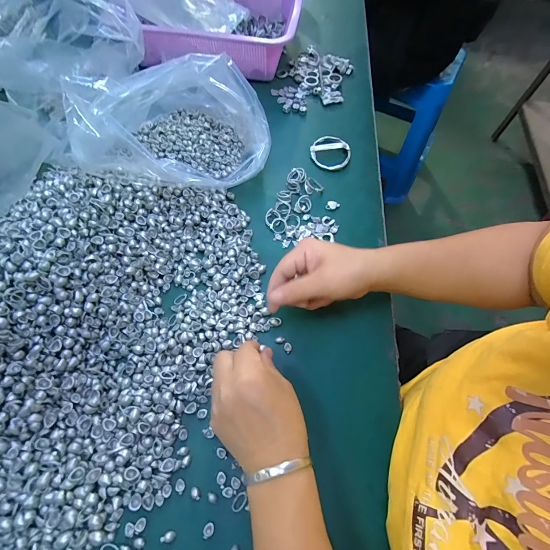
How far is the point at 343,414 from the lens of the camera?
0.31m

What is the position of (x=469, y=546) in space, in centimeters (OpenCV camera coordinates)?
(10.7, 15.0, 17.1)

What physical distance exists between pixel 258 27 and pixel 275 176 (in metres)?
0.35

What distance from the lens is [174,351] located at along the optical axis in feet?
1.07

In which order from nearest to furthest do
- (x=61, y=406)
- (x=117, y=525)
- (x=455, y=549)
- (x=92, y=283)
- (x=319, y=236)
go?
(x=455, y=549) → (x=117, y=525) → (x=61, y=406) → (x=92, y=283) → (x=319, y=236)

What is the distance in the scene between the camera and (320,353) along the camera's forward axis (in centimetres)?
33.8

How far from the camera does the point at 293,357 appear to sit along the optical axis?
335 millimetres

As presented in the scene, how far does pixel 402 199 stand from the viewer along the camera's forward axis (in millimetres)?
1293

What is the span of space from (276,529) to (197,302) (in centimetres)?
21.9

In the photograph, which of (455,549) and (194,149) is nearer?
(455,549)

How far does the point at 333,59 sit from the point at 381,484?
0.64 meters

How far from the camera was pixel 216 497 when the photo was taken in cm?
27.4

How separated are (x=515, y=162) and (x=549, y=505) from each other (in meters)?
1.69

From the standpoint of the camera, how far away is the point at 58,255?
0.31m

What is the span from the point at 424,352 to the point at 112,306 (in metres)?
0.43

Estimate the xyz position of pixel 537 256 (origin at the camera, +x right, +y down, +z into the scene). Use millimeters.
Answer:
(226, -16, 267)

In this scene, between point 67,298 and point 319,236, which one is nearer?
point 67,298

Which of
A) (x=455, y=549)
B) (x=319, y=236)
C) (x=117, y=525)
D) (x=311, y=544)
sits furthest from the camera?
(x=319, y=236)

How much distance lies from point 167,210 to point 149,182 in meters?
0.04

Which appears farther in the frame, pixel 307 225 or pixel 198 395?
pixel 307 225

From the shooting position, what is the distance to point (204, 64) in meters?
0.39

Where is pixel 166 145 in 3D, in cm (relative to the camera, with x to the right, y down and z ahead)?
(-14.7, -17.6, 42.1)

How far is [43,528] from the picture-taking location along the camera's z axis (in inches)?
10.02
